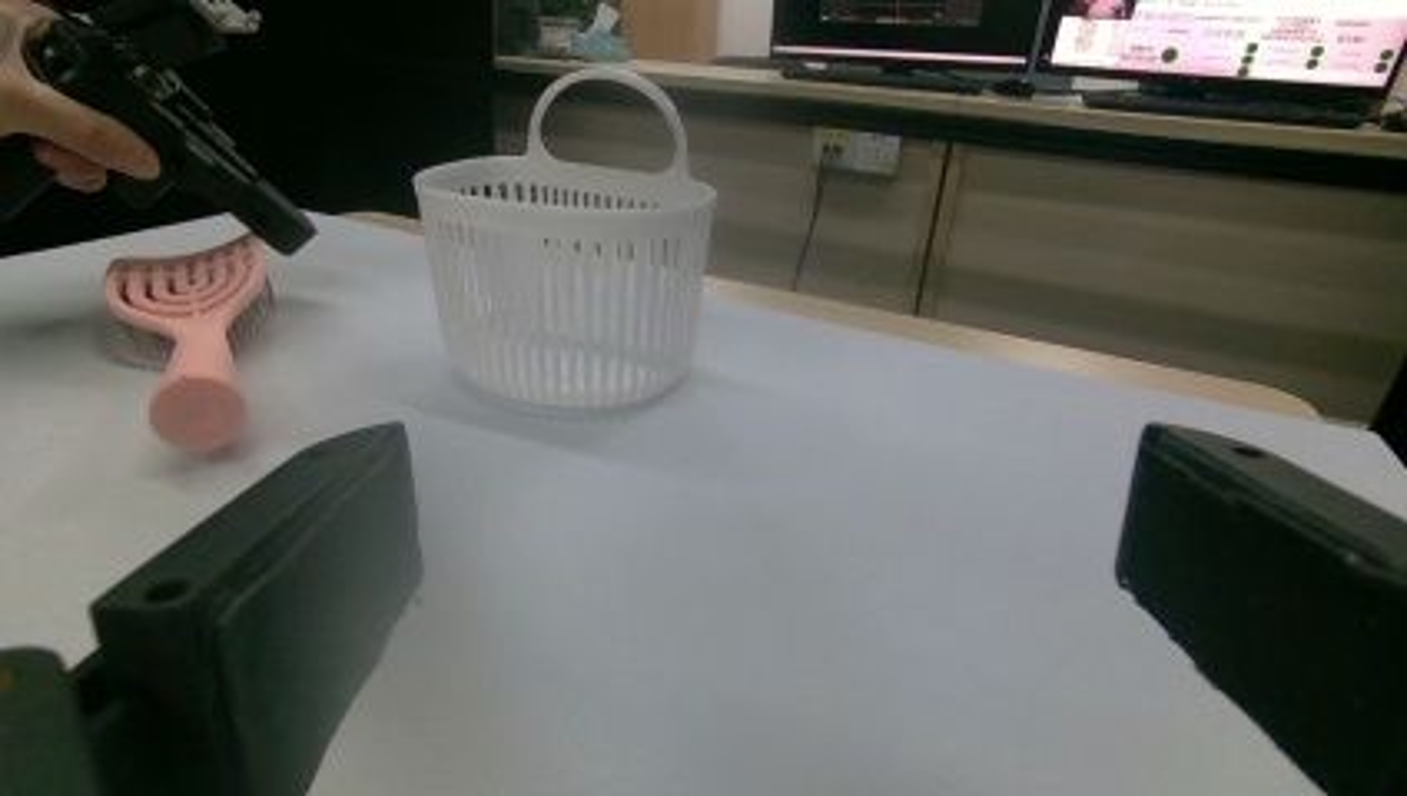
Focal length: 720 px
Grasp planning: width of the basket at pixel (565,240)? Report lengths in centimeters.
That'd be about 12.7 centimeters.
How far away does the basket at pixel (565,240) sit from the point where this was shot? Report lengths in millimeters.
About 292 millimeters from the camera.
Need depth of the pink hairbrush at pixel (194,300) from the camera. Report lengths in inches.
Roughly 13.8 inches from the viewpoint.
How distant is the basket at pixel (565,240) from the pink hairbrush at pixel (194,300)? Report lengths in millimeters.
About 204 millimeters.
